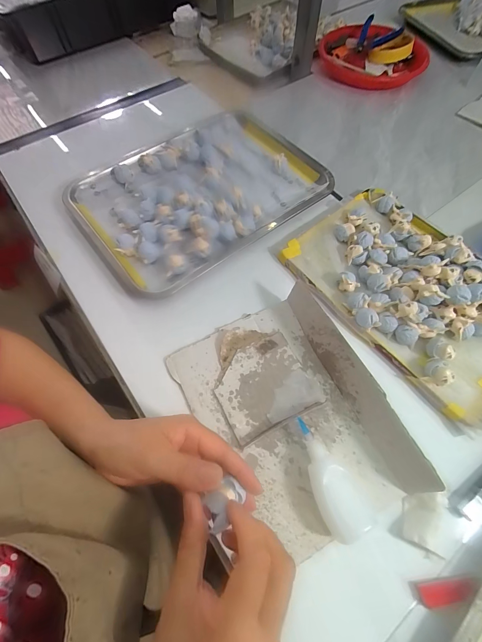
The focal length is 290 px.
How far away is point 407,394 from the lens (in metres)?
0.327

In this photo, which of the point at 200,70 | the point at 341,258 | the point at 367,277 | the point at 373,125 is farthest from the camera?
the point at 200,70

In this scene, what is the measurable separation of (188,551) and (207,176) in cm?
45.2

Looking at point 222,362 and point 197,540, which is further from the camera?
point 222,362

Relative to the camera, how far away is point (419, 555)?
26.2 centimetres

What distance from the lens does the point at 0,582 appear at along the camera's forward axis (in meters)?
0.167

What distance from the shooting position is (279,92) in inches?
23.79

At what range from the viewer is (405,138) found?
1.759ft

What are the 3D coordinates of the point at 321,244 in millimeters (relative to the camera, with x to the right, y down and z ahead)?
(115, -110, 413)

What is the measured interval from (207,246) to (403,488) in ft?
1.127

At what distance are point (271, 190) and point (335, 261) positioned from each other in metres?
0.156

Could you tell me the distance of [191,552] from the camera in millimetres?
190

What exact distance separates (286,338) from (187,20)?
0.804m

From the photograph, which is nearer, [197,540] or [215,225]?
[197,540]

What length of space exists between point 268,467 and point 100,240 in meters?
0.351

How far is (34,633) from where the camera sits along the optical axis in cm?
16.5

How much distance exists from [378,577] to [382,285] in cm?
29.3

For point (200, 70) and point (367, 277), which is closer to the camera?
point (367, 277)

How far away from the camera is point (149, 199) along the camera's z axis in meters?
0.419

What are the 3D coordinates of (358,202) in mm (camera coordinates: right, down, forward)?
(182, -184, 445)

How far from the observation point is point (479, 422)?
0.298 metres

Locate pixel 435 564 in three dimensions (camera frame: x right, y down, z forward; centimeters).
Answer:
(17.3, 21.6, 25.5)

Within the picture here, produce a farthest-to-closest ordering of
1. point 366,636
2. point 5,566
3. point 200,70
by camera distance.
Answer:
point 200,70
point 366,636
point 5,566
